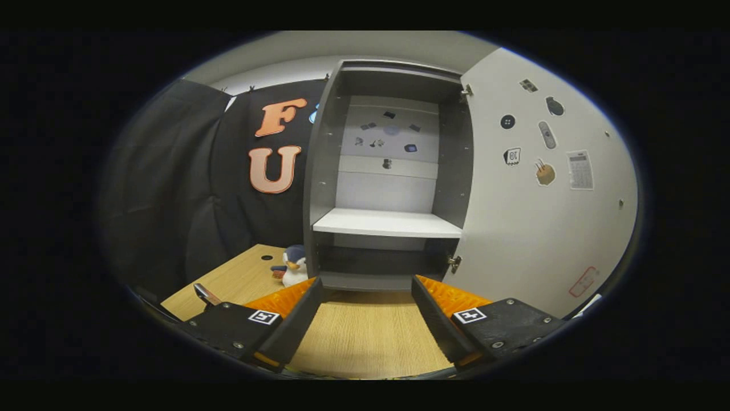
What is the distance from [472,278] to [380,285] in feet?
0.902

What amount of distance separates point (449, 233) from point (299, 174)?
853 mm

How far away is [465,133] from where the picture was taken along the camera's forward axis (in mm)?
447

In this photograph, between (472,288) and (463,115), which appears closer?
(472,288)

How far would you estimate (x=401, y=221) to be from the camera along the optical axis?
0.576 metres

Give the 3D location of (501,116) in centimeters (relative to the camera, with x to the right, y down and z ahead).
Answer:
(28.4, -22.5, 25.2)

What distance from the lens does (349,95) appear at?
2.183 ft

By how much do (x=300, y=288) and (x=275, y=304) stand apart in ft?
0.103

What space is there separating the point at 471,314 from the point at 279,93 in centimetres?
138.7

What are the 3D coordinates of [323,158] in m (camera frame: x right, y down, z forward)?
(-0.120, -0.166, 0.486)

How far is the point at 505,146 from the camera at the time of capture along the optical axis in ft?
0.855

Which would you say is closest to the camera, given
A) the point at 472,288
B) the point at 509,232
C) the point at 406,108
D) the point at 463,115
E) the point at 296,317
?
the point at 296,317

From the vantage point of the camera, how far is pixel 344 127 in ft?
2.376

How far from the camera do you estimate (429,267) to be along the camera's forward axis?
2.100 feet

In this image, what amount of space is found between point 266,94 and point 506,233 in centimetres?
148.2

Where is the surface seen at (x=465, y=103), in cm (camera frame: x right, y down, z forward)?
(31.0, -37.9, 40.8)

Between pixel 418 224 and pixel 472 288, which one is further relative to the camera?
pixel 418 224

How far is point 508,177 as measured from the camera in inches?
10.22

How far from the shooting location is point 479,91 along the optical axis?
30.7 centimetres

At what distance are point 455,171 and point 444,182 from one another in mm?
106

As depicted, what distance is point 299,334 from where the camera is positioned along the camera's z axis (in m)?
0.076

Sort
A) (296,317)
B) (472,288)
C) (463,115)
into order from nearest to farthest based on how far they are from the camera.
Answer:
1. (296,317)
2. (472,288)
3. (463,115)

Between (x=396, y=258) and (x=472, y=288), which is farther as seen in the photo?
(x=396, y=258)
